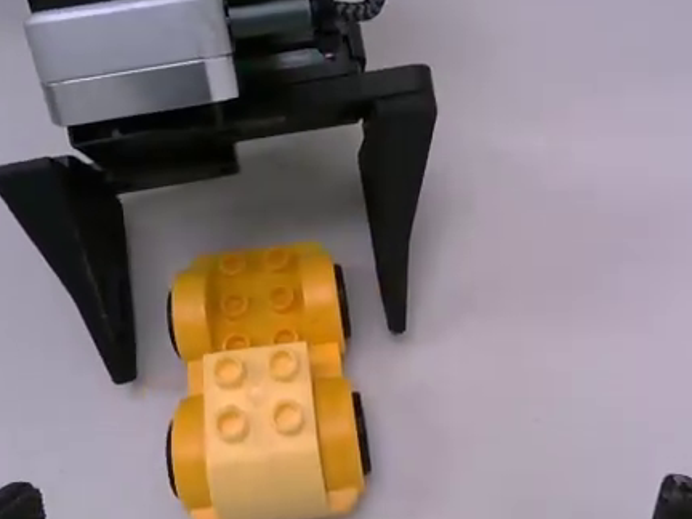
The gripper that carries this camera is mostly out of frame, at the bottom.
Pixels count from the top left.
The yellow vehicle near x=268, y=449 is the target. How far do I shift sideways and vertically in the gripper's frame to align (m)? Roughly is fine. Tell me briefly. You'd move 0.02 metres left and 0.04 metres down.
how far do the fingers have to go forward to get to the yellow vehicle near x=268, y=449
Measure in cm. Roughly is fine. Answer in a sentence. The yellow vehicle near x=268, y=449 lies ahead of the gripper tips, along the gripper axis, by 7 centimetres.
